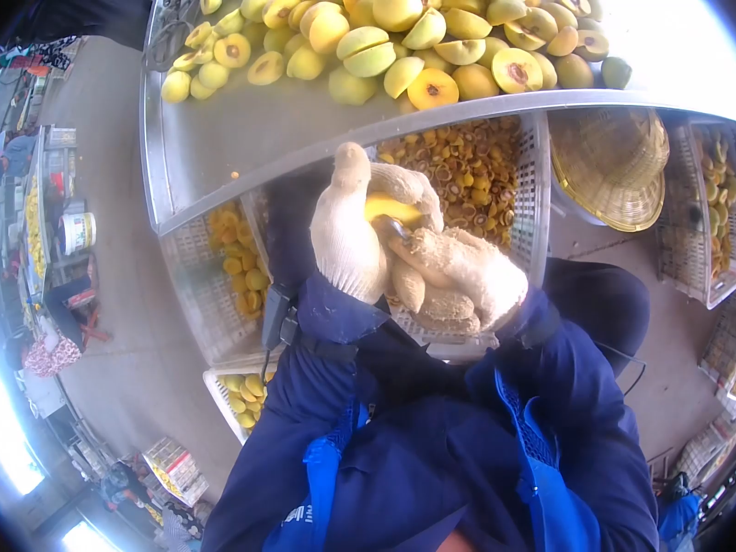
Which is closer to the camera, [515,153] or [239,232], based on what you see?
[515,153]

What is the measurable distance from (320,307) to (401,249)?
8.7 centimetres

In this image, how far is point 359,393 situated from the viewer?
424 millimetres

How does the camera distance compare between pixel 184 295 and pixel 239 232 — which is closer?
pixel 184 295

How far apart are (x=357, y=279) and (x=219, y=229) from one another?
2.464 feet

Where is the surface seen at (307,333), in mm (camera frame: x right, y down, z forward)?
(-58, 56, 267)

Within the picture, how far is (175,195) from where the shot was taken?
45.3 centimetres

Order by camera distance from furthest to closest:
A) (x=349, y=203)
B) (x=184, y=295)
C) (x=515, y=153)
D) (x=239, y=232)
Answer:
1. (x=239, y=232)
2. (x=184, y=295)
3. (x=515, y=153)
4. (x=349, y=203)

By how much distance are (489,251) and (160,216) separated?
21.53 inches

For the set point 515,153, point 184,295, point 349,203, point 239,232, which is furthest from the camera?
point 239,232

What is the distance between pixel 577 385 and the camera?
22.9 centimetres

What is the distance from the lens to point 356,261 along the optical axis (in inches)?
8.93

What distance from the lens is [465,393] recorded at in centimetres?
34.1

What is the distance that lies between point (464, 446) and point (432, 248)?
19.0 cm

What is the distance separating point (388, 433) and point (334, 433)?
6.2 centimetres

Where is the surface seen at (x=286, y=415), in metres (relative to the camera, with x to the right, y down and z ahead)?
(-0.094, 0.162, 0.291)

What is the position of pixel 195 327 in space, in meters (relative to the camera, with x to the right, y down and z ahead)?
(-0.481, 0.145, 0.678)

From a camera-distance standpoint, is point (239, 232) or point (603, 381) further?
point (239, 232)

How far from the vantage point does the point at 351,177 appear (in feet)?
0.649

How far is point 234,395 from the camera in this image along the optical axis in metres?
0.721

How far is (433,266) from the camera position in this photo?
228 millimetres

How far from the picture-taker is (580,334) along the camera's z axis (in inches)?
9.81

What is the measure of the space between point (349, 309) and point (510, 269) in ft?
0.511
